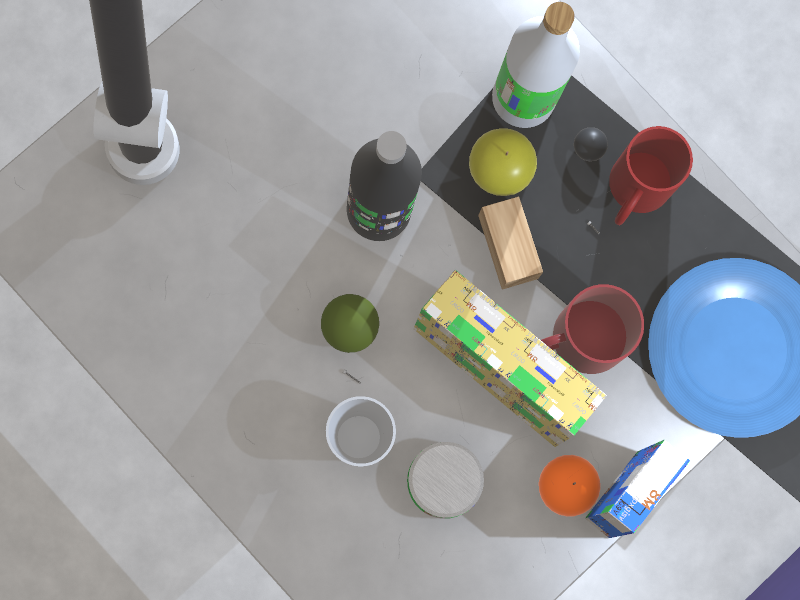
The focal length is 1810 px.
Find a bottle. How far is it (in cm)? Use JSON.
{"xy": [537, 67], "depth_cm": 192.9}
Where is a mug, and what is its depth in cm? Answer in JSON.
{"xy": [653, 167], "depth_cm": 212.9}
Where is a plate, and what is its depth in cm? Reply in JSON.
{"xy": [730, 347], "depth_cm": 209.8}
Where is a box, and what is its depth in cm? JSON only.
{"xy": [637, 489], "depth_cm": 191.4}
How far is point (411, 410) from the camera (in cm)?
207.3
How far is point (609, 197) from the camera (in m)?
2.124
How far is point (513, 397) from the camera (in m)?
1.996
